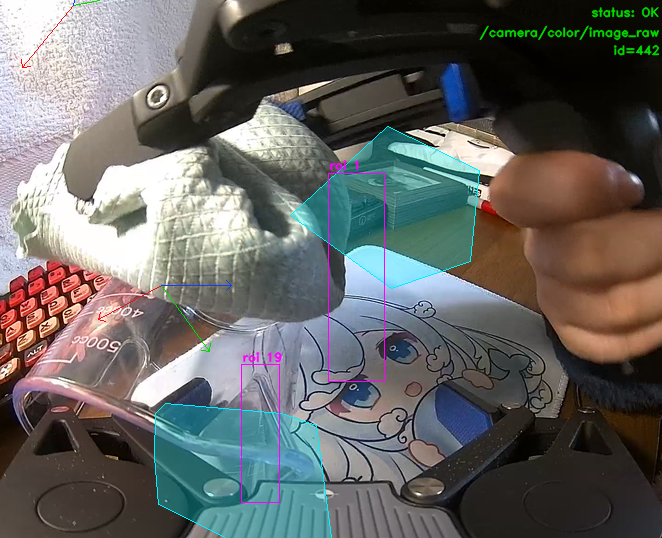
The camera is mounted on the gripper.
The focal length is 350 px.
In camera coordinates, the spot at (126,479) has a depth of 2 inches.
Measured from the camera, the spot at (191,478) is 2 inches away.
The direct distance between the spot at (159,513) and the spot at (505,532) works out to 2 inches.
